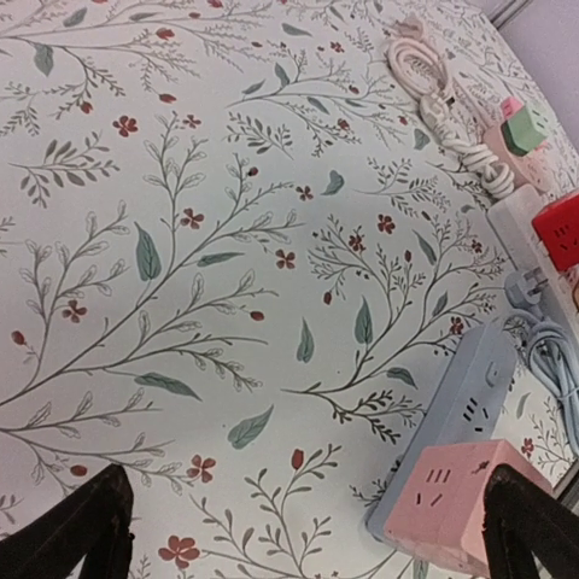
(1) Someone says the red cube at pixel (569, 226) is nearer to the camera than the big pink cube at pixel (436, 519). Are they right?
Solution: no
(2) To shift a digital zoom from framing the red cube at pixel (569, 226) to framing the big pink cube at pixel (436, 519), which horizontal direction must the view pan in the image, right or left?
Solution: left
(3) Would it be false to say the big pink cube at pixel (436, 519) is to the left of the red cube at pixel (569, 226) from the camera's view?
Solution: no
(4) Considering only the big pink cube at pixel (436, 519) and the red cube at pixel (569, 226), is the big pink cube at pixel (436, 519) in the foreground or the background?
Solution: the foreground
